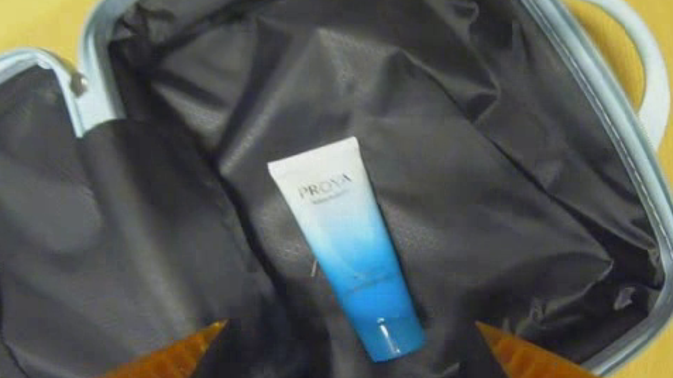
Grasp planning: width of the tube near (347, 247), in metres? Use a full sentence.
The real width of the tube near (347, 247) is roughly 0.042 metres.
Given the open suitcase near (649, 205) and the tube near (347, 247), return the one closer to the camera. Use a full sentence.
Between the open suitcase near (649, 205) and the tube near (347, 247), the lens is nearest to the open suitcase.
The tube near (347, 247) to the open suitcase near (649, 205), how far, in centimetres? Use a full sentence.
A string stretched from the tube near (347, 247) to the open suitcase near (649, 205) would measure 15.2 centimetres.
